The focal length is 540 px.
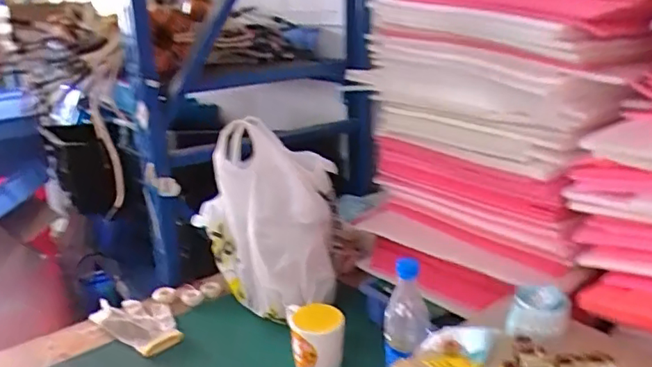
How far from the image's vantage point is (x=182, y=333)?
986 millimetres

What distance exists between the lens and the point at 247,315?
3.463 ft

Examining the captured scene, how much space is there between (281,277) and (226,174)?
0.683ft

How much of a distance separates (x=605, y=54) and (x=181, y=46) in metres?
0.825

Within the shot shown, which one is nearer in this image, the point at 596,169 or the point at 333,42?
the point at 596,169

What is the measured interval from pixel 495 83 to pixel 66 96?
1.694 m

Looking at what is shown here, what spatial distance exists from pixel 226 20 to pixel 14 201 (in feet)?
2.738

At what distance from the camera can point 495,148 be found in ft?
2.843

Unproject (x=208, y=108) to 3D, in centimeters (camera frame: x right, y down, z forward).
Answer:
(-45.0, -28.7, 208.2)

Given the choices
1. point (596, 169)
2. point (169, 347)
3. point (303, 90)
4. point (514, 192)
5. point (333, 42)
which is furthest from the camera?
point (303, 90)

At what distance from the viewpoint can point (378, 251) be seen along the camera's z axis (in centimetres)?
108.9

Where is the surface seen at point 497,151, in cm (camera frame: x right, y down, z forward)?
(27.2, -5.1, 85.9)

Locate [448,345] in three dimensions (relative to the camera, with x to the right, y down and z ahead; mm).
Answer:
(153, 203, 676)

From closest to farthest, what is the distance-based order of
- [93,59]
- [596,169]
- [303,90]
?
1. [596,169]
2. [93,59]
3. [303,90]

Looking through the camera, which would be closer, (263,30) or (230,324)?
(230,324)

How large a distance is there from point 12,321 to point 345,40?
4.190 ft

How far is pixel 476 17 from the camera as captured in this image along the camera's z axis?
84.0 cm

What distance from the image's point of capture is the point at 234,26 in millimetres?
1318

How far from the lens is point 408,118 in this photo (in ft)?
3.306

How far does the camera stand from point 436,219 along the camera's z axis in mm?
1012

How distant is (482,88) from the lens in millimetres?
838

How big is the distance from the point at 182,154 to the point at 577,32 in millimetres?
782

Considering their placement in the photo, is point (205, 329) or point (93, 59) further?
point (93, 59)
